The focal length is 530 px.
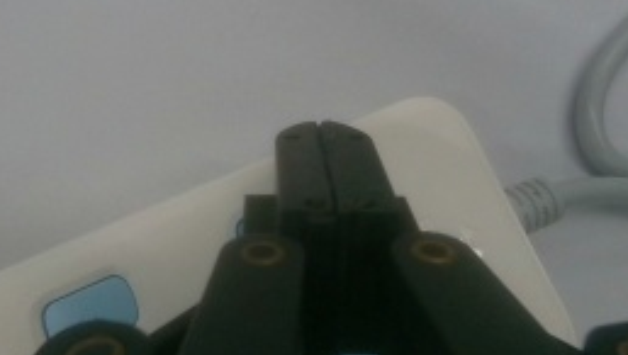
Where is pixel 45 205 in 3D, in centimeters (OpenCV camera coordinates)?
(-7.1, 0.8, 13.6)

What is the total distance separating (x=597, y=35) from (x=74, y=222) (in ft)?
0.550

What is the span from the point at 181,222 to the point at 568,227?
11.2 cm

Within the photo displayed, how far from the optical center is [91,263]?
0.356ft

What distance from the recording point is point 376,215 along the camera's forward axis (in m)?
0.080

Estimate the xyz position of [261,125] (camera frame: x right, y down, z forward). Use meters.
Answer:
(-0.015, -0.015, 0.149)

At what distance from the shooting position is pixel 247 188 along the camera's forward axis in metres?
0.115

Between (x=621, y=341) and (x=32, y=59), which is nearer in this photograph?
(x=621, y=341)

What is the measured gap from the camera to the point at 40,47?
14.1 cm

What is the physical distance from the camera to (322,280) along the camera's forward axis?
3.21 inches

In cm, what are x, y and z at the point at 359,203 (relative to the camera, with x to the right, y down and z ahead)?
(0.7, 0.4, 8.1)

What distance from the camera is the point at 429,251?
0.076 metres

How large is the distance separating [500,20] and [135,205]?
12.4cm

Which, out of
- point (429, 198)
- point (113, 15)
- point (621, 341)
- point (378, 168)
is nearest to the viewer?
point (621, 341)

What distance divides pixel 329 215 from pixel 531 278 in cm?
6.6

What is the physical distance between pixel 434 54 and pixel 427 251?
10.0 centimetres

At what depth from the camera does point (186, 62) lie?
148 millimetres

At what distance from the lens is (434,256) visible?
2.92 inches

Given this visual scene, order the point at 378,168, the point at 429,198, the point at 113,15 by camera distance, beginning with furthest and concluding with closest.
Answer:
the point at 113,15 > the point at 429,198 > the point at 378,168

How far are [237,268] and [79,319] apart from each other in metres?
0.055

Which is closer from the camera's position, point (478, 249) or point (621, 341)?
point (621, 341)

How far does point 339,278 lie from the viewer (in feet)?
0.268

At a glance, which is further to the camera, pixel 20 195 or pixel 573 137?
pixel 573 137
